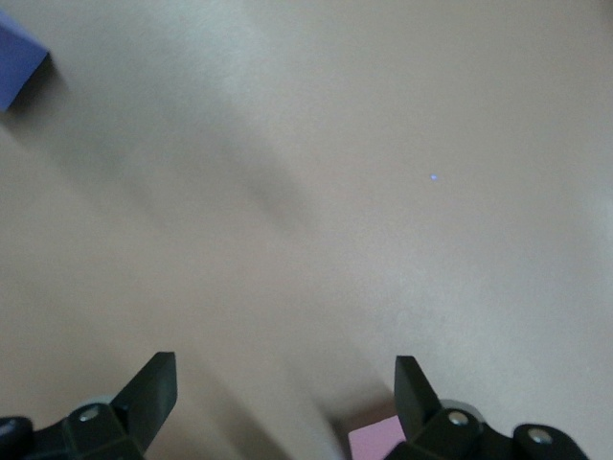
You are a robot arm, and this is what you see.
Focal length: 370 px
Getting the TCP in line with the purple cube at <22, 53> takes twenty centimetres left and eighteen centimetres up.
